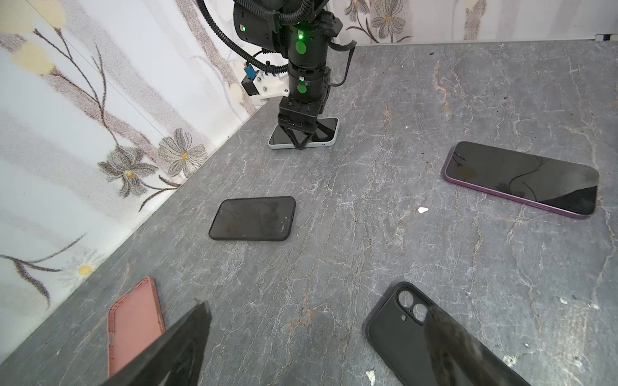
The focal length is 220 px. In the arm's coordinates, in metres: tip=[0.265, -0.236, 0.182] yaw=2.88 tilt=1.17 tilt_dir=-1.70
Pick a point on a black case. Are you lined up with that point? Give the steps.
Black case: pixel (394, 334)
Where the gripper would land, going straight down: (364, 351)
Offset right in the image ≈ 0.034 m
Offset up in the image ≈ 0.012 m
Image right, in the arm's axes = (cos(yaw), sin(yaw)) = (cos(2.88), sin(2.88)) = (-0.966, 0.259)
Image up, in the arm's axes = (-sin(yaw), cos(yaw)) = (-0.259, -0.966)
Move = offset right × image right + offset up × image up = 0.034 × (-0.966, 0.259) + 0.012 × (-0.259, -0.966) = (-0.036, -0.003) m
New position = tip + move = (0.265, -0.236) + (-0.036, -0.003) = (0.229, -0.239) m
Distance to move = √((-0.036)² + (-0.003)²) = 0.036 m
Lined up (within 0.02 m)? 0.036 ≥ 0.02, so no
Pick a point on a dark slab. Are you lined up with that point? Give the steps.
Dark slab: pixel (252, 218)
Where the gripper would land, going straight down: (364, 351)
Offset right in the image ≈ -0.158 m
Offset up in the image ≈ 0.176 m
Image right, in the arm's axes = (cos(yaw), sin(yaw)) = (cos(2.88), sin(2.88)) = (-0.966, 0.259)
Image up, in the arm's axes = (-sin(yaw), cos(yaw)) = (-0.259, -0.966)
Move = offset right × image right + offset up × image up = -0.158 × (-0.966, 0.259) + 0.176 × (-0.259, -0.966) = (0.107, -0.211) m
New position = tip + move = (0.265, -0.236) + (0.107, -0.211) = (0.372, -0.447) m
Distance to move = √(0.107² + (-0.211)²) = 0.237 m
Lined up (within 0.02 m)? 0.237 ≥ 0.02, so no
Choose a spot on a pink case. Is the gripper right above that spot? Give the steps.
Pink case: pixel (134, 321)
Where the gripper would land, going straight down: (364, 351)
Offset right in the image ≈ -0.340 m
Offset up in the image ≈ 0.047 m
Image right, in the arm's axes = (cos(yaw), sin(yaw)) = (cos(2.88), sin(2.88)) = (-0.966, 0.259)
Image up, in the arm's axes = (-sin(yaw), cos(yaw)) = (-0.259, -0.966)
Move = offset right × image right + offset up × image up = -0.340 × (-0.966, 0.259) + 0.047 × (-0.259, -0.966) = (0.316, -0.133) m
New position = tip + move = (0.265, -0.236) + (0.316, -0.133) = (0.581, -0.369) m
Distance to move = √(0.316² + (-0.133)²) = 0.343 m
Lined up (within 0.02 m)? 0.343 ≥ 0.02, so no
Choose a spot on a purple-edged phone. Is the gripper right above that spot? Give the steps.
Purple-edged phone: pixel (521, 180)
Where the gripper would land, going straight down: (364, 351)
Offset right in the image ≈ 0.222 m
Offset up in the image ≈ 0.157 m
Image right, in the arm's axes = (cos(yaw), sin(yaw)) = (cos(2.88), sin(2.88)) = (-0.966, 0.259)
Image up, in the arm's axes = (-sin(yaw), cos(yaw)) = (-0.259, -0.966)
Move = offset right × image right + offset up × image up = 0.222 × (-0.966, 0.259) + 0.157 × (-0.259, -0.966) = (-0.255, -0.094) m
New position = tip + move = (0.265, -0.236) + (-0.255, -0.094) = (0.010, -0.330) m
Distance to move = √((-0.255)² + (-0.094)²) = 0.272 m
Lined up (within 0.02 m)? 0.272 ≥ 0.02, so no
